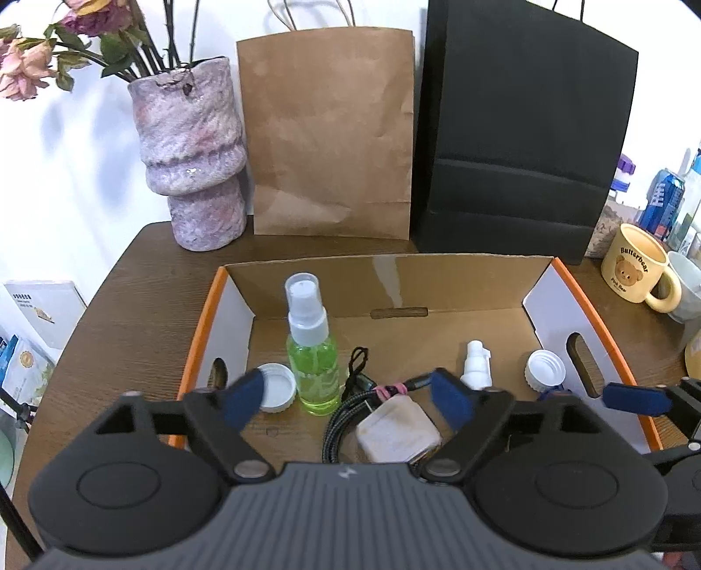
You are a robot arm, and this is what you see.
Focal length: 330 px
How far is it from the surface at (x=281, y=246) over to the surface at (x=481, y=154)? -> It comes to 26.7 centimetres.
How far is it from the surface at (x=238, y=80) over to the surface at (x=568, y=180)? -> It comes to 43.4 centimetres.
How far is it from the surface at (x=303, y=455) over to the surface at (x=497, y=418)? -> It comes to 18.6 centimetres.
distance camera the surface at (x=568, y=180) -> About 31.6 centimetres.
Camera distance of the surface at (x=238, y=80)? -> I'd say 34.0 centimetres.
